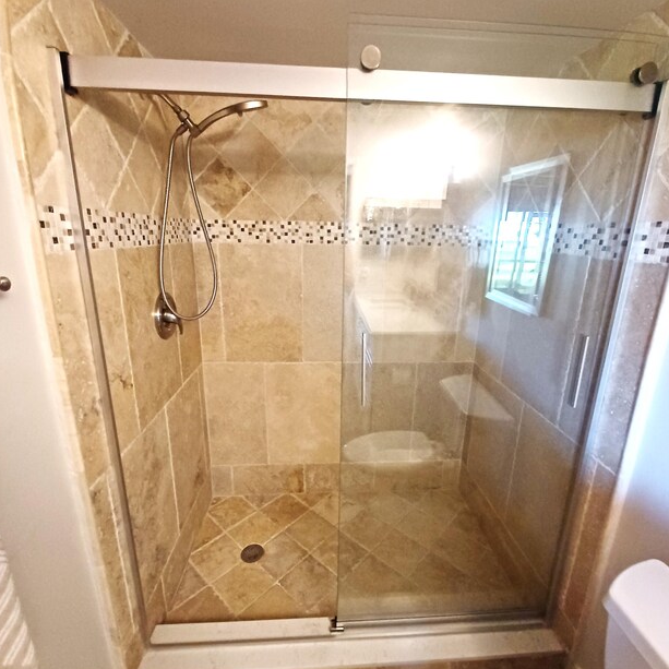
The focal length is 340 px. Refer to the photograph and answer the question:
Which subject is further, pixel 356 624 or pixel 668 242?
pixel 356 624

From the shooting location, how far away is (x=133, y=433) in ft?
3.46

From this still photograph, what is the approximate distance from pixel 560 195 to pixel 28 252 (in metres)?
1.57

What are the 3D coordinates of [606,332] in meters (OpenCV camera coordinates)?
(0.82, -0.01, 1.03)

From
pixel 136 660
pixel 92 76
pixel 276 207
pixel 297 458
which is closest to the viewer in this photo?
pixel 92 76

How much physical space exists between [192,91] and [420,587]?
5.76ft

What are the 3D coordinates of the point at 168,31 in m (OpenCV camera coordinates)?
(-0.51, -0.94, 1.06)

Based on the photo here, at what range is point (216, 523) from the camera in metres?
1.73

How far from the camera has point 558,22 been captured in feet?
3.29

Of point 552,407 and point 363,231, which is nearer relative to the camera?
point 552,407

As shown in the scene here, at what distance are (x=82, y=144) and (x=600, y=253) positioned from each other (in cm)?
149

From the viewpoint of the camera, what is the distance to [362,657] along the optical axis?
110cm

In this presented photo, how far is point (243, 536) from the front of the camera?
165 centimetres

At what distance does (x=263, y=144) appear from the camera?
1.50 metres

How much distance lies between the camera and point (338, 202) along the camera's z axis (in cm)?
155

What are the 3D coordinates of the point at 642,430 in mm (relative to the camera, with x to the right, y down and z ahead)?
(837, 261, 928)

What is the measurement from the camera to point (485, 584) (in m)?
1.36

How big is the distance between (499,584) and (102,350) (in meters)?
1.64

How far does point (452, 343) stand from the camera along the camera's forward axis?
171 centimetres

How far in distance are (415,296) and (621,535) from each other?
1.10m

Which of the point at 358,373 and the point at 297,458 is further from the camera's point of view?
the point at 297,458

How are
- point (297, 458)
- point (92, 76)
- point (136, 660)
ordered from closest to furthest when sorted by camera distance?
point (92, 76)
point (136, 660)
point (297, 458)

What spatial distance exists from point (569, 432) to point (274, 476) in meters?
1.41
